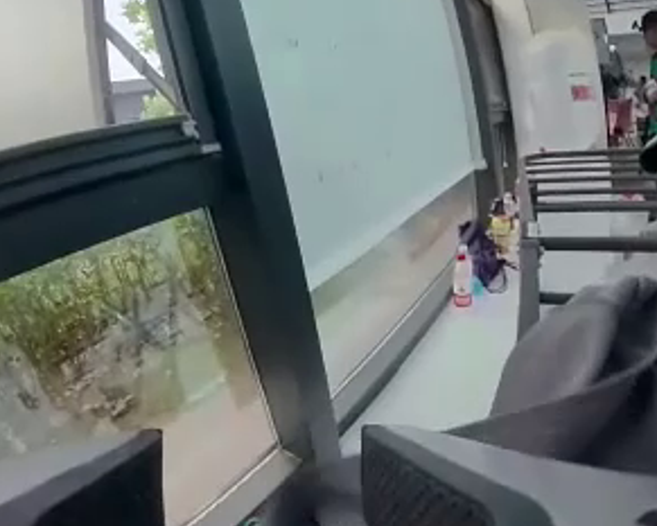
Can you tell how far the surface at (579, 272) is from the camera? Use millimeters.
1264 mm
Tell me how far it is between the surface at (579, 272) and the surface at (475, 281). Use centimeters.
42.8 cm
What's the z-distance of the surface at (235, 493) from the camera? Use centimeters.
58.7 cm
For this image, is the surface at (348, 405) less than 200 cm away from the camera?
Yep
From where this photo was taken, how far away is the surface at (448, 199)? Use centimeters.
151.7 cm
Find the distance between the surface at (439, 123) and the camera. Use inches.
54.0 in
